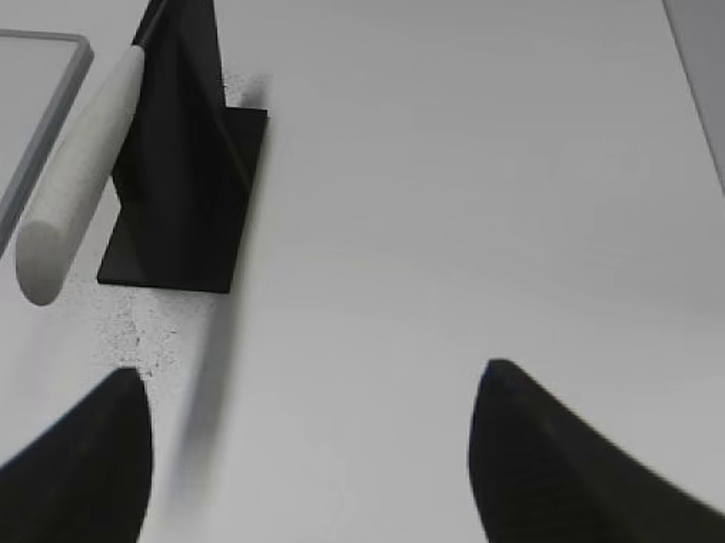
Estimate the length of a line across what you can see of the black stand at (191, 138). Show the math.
Physical size ≈ 17.0 cm
Opposite edges: (166, 288), (213, 9)
Apparent size = √((213 − 166)² + (288 − 9)²) = 283 px
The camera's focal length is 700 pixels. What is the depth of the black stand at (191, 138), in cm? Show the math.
Distance = focal length × physical size / apparent size = 700 × 17.0 / 283 = 42.0 cm
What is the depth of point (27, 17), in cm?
55.5
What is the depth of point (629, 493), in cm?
8.0
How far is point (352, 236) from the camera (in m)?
0.431
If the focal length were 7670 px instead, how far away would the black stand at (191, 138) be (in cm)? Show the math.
Distance = focal length × physical size / apparent size = 7670 × 17.0 / 283 = 460.7 cm
